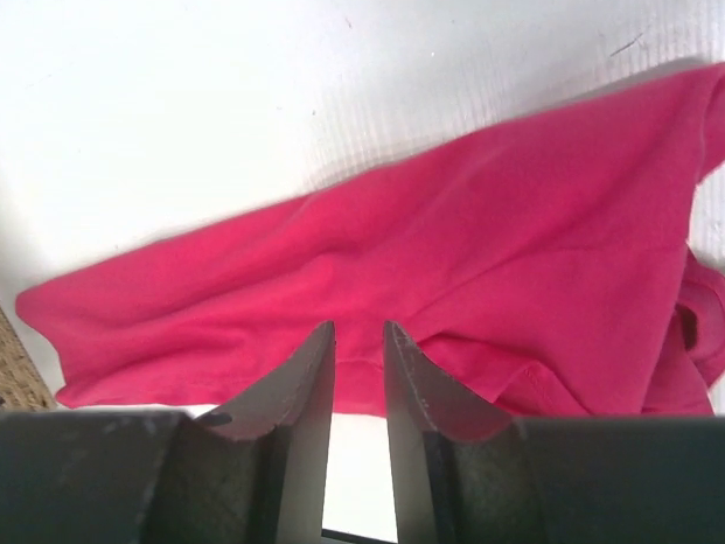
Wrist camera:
[INFO] depth at the spot at column 500, row 482 (centimetres): 3.5
[INFO] which nearer the spot at column 409, row 418 vs the spot at column 249, row 179: spot at column 409, row 418
[INFO] farther from camera (the spot at column 425, row 134 vs the spot at column 460, row 391): spot at column 425, row 134
[INFO] the spot at column 40, row 391 distance from viewpoint (centimetres): 54.7
